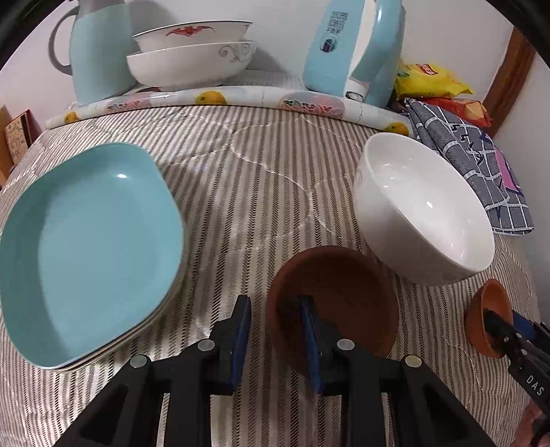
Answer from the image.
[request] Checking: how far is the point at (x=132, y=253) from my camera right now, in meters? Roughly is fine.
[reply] It's roughly 0.12 m from the lens.
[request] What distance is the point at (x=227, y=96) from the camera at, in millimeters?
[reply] It's about 240 mm away.
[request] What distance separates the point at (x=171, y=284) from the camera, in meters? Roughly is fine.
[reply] Approximately 0.09 m.
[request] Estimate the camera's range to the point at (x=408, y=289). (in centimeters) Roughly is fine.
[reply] Roughly 15 cm from the viewpoint.
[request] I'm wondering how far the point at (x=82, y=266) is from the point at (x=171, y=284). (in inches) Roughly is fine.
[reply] Around 3 in.
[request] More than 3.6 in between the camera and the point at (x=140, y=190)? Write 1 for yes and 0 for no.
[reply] 1
